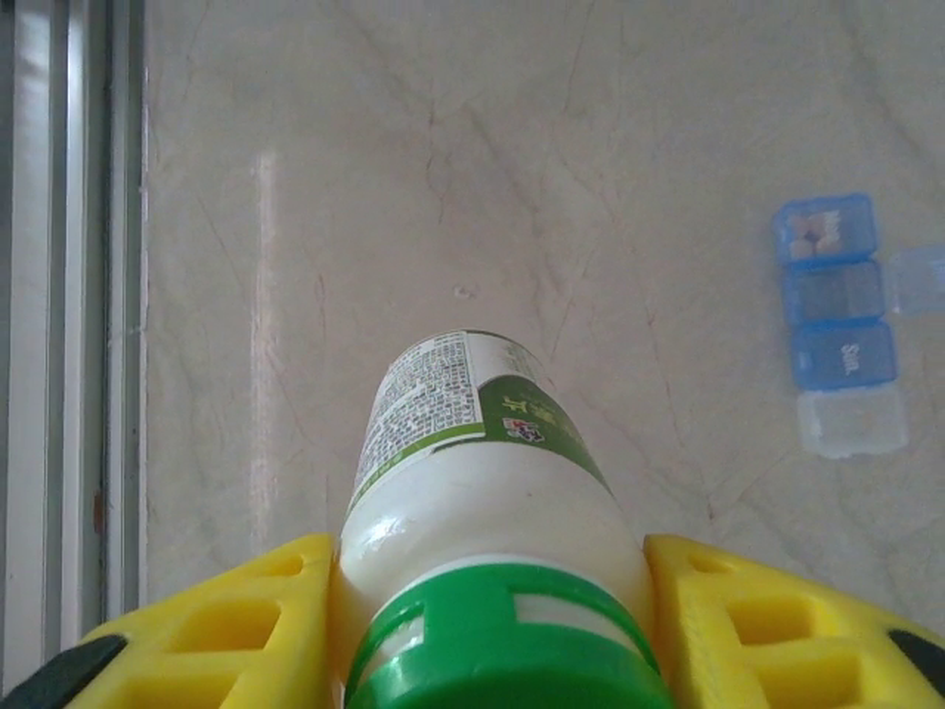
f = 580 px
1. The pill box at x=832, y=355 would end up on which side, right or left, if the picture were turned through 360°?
Right.
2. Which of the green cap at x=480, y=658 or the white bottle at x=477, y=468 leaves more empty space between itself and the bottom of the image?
The white bottle.
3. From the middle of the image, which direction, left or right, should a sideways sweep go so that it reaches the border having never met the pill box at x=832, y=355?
Left.
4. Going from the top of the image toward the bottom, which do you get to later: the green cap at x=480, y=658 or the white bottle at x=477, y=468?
The green cap.
